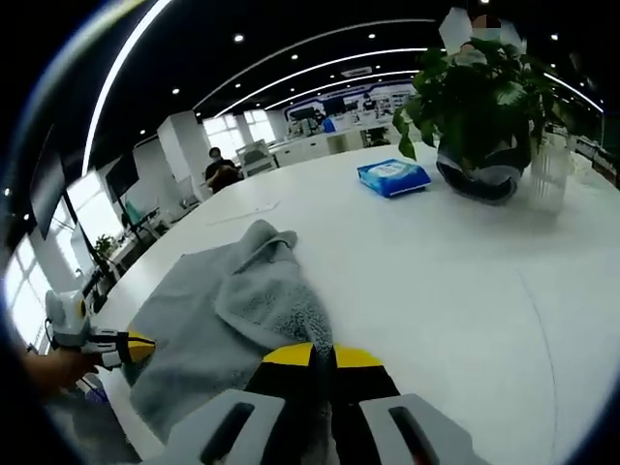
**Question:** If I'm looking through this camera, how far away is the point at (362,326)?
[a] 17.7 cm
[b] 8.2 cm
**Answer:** [a]

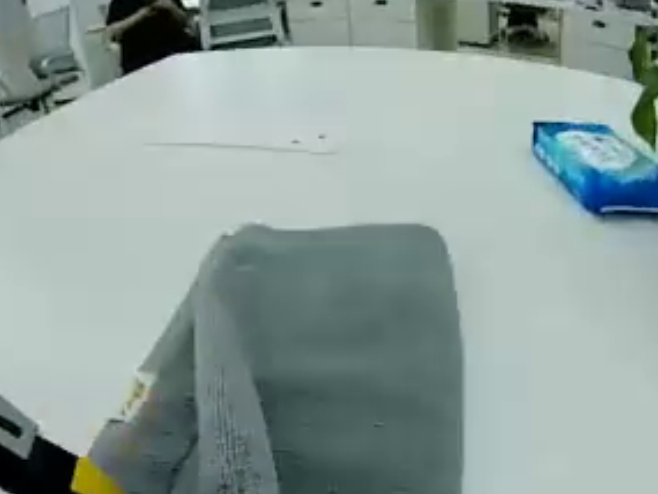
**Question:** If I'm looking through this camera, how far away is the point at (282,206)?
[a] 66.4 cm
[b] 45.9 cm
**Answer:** [b]

